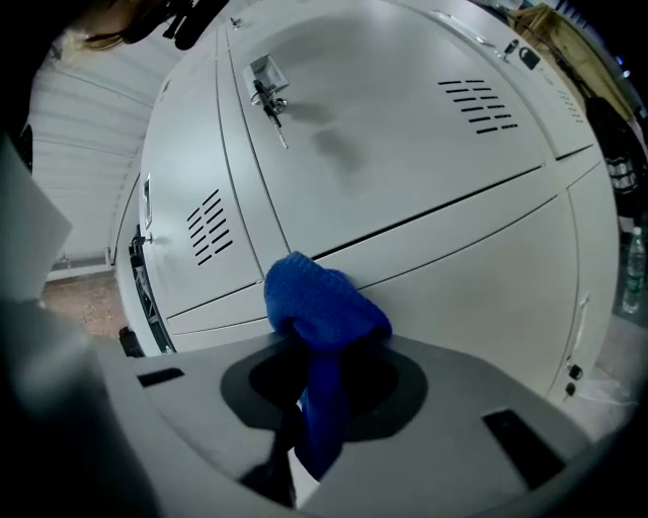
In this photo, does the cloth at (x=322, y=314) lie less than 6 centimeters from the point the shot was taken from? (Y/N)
N

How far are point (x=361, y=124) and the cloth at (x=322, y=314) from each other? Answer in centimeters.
13.2 centimeters

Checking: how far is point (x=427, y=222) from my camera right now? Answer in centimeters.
8.9 centimeters

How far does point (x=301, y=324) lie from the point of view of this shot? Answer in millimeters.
85 millimeters

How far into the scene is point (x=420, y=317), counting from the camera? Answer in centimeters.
9.6 centimeters

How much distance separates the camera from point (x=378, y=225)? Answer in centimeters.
9.8 centimeters

